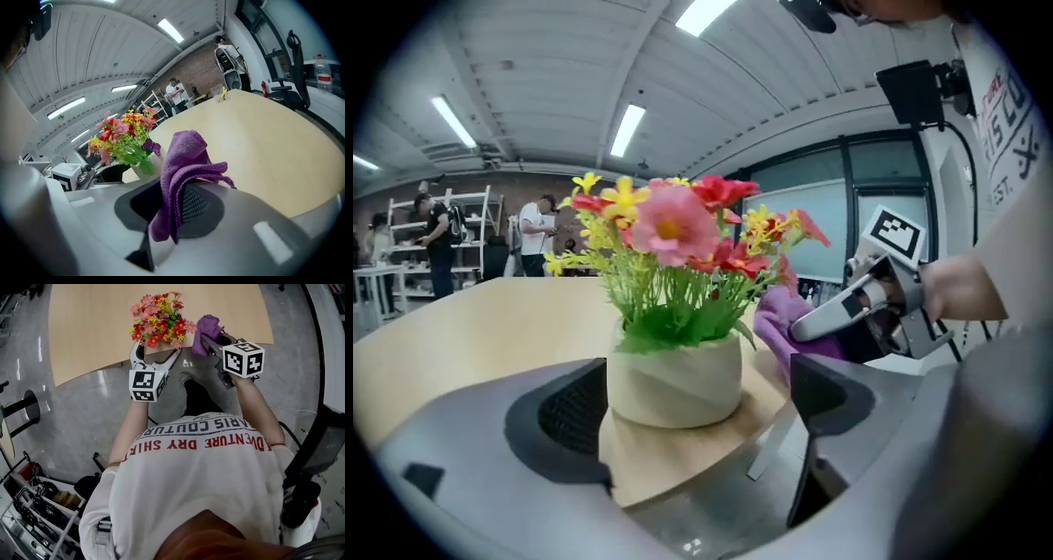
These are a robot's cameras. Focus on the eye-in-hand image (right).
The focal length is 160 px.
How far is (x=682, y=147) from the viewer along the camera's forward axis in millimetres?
2523

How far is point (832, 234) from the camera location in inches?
65.26

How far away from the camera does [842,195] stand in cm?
149.7

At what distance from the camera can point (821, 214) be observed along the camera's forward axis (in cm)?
174.1

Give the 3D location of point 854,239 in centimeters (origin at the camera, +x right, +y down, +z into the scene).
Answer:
(164.6, -44.2, 140.2)

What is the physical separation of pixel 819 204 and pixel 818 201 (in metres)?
0.05

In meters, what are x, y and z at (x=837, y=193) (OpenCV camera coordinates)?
(1.631, -1.049, 1.536)

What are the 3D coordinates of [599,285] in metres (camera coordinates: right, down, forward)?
(-0.449, 0.029, 0.645)

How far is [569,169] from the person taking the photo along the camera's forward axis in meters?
2.31

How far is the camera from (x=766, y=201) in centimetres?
238.4

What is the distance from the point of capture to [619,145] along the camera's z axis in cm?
189.6

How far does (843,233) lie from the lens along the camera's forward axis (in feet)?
5.09

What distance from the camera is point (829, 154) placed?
154.9 centimetres
